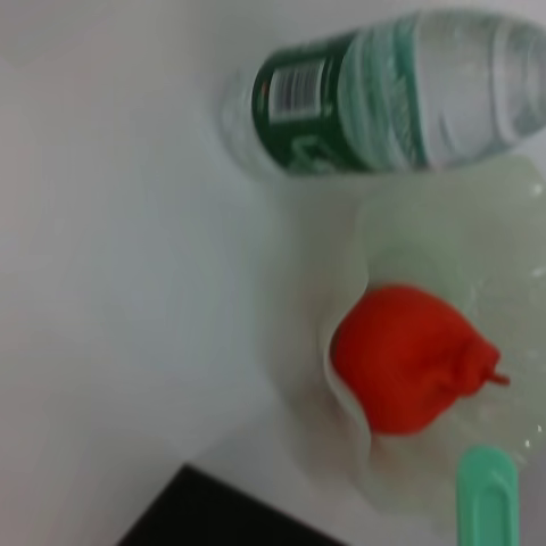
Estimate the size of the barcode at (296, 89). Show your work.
Physical size ≈ 2.2 cm
Edge pixels: (295, 65), (298, 119)
Size in pixels = √((298 − 295)² + (119 − 65)²) = 54 px
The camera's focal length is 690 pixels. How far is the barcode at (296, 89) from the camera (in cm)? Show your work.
Distance from the camera = focal length × physical size ÷ size in pixels = 690 × 2.2 ÷ 54 = 28.1 cm
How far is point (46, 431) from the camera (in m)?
0.27
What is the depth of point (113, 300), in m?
0.29
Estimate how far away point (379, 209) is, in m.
0.39
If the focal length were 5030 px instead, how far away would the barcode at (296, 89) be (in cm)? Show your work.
Distance from the camera = focal length × physical size ÷ size in pixels = 5030 × 2.2 ÷ 54 = 204.9 cm
